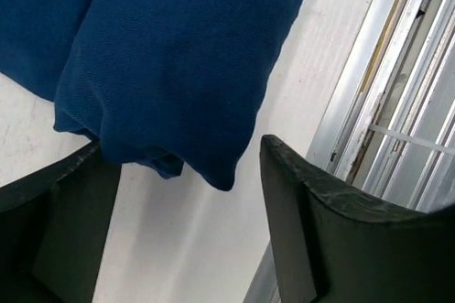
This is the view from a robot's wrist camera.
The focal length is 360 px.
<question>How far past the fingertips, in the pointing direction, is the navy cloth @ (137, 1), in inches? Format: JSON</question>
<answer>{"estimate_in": 1.3}</answer>
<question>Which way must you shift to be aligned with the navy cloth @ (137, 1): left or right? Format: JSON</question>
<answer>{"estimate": "left"}</answer>
